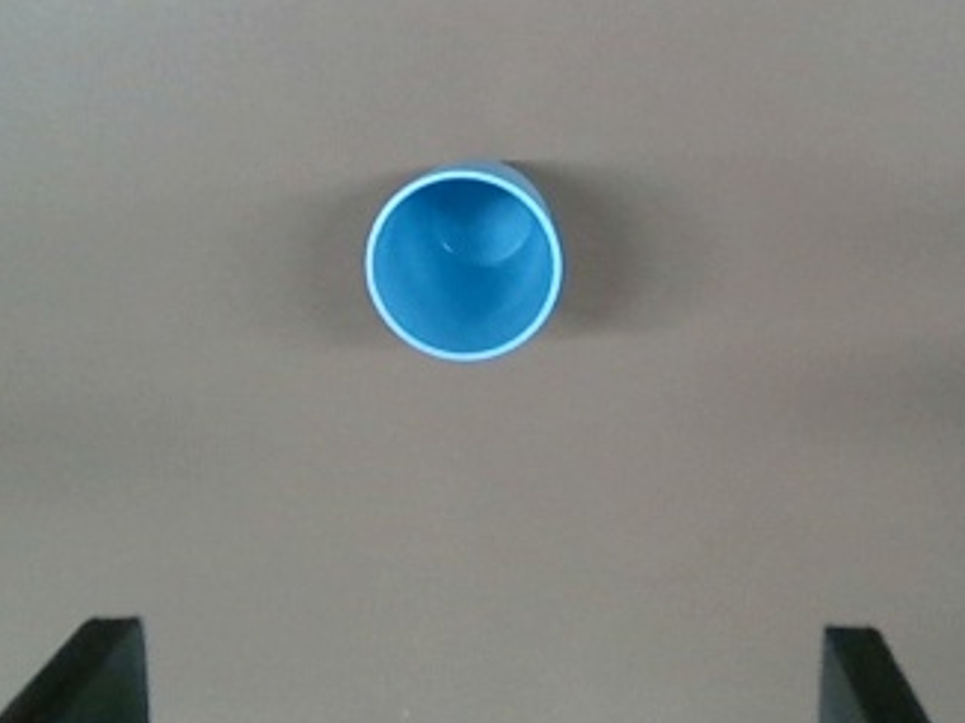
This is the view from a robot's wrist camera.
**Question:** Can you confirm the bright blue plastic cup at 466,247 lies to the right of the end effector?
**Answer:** no

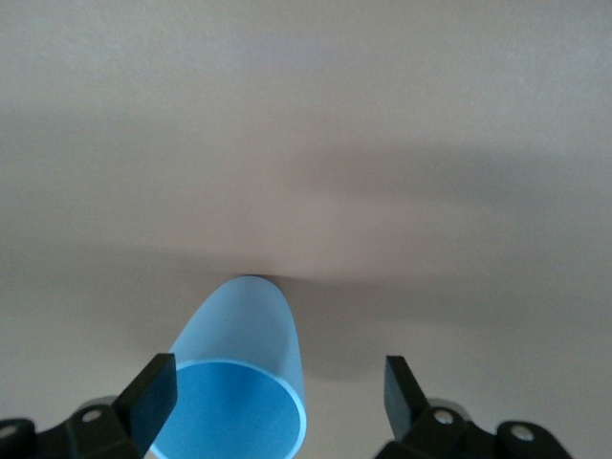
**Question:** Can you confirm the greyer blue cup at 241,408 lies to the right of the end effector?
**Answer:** no

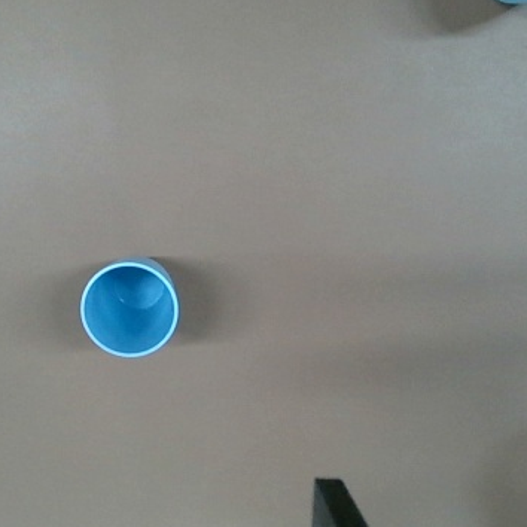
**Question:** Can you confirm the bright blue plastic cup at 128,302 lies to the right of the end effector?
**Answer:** no

